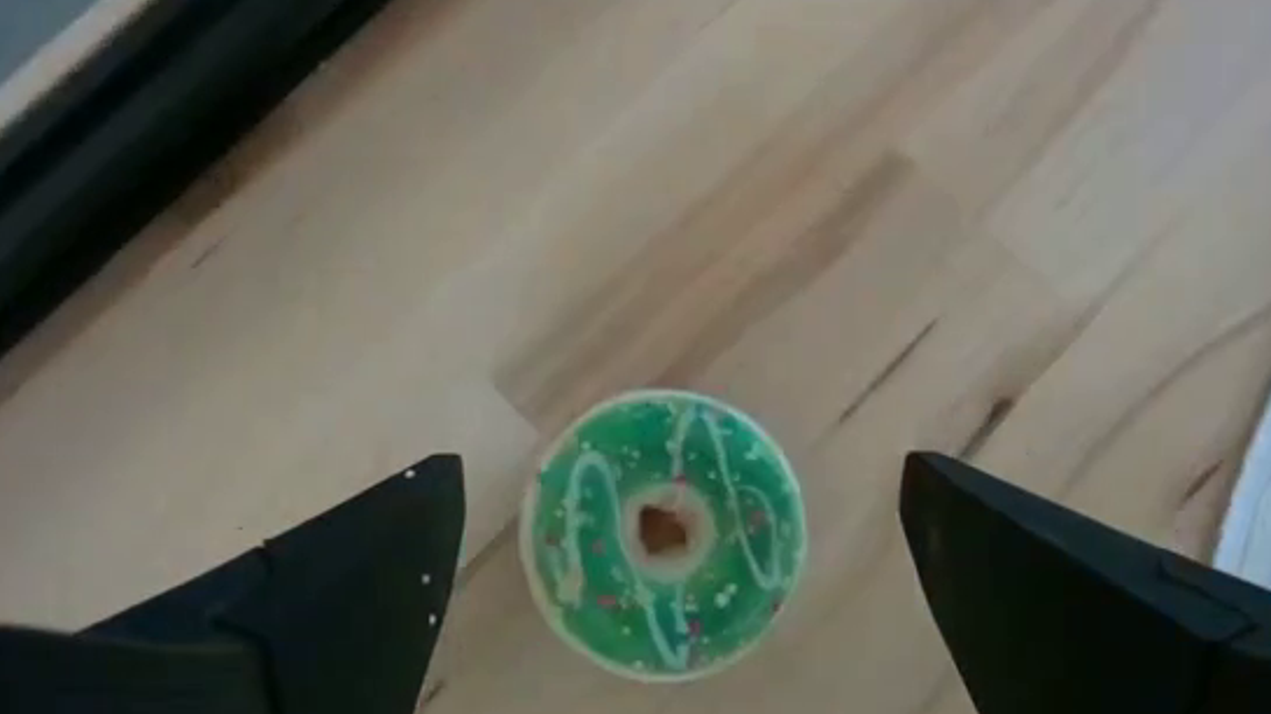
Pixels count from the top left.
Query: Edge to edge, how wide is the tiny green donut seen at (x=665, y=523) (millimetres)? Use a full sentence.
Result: In reality, the tiny green donut seen at (x=665, y=523) is 46 mm wide.
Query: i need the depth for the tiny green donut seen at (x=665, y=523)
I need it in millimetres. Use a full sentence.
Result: The distance between the lens and the tiny green donut seen at (x=665, y=523) is 128 mm.
